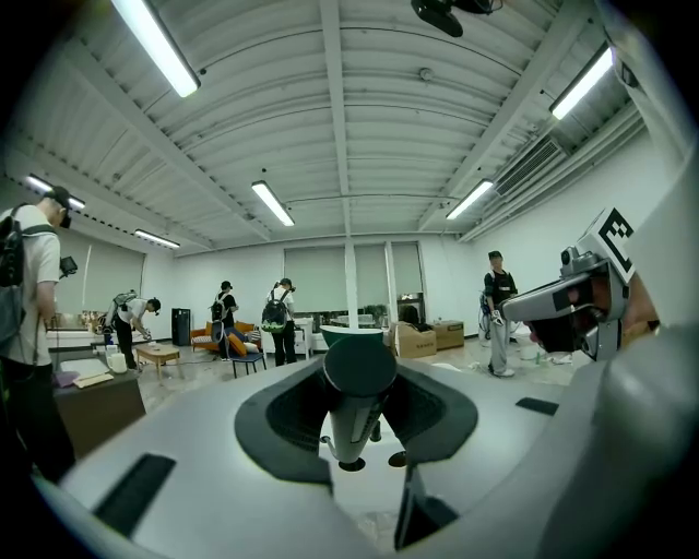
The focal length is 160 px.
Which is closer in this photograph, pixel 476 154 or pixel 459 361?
pixel 476 154

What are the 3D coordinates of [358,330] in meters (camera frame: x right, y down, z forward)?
(0.143, 0.995, 3.196)

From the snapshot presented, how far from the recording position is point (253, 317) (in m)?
3.618

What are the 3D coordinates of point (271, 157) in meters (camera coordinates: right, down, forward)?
(-0.971, -1.488, 1.623)

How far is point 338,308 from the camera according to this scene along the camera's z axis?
3.815 m

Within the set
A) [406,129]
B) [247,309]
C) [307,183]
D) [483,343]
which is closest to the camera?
[406,129]

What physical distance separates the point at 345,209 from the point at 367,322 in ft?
8.206

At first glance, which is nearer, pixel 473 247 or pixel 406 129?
pixel 406 129

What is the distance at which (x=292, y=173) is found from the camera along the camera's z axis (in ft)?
6.400

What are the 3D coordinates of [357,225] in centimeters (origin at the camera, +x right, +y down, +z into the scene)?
(14.1, -126.6, 370.8)

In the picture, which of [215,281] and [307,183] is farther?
[215,281]

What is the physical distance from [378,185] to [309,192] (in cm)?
109.5

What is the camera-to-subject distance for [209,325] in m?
3.279

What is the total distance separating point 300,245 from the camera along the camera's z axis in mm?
3909

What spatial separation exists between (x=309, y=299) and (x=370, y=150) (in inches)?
126.32

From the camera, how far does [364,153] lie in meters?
1.720

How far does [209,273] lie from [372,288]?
4373mm

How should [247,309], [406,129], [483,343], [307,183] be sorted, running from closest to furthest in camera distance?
[406,129]
[307,183]
[483,343]
[247,309]

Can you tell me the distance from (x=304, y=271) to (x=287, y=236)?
0.922m

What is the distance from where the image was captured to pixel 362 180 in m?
2.236

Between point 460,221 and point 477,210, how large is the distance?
577 mm

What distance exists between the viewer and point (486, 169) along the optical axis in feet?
5.858

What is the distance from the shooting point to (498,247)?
3000 millimetres
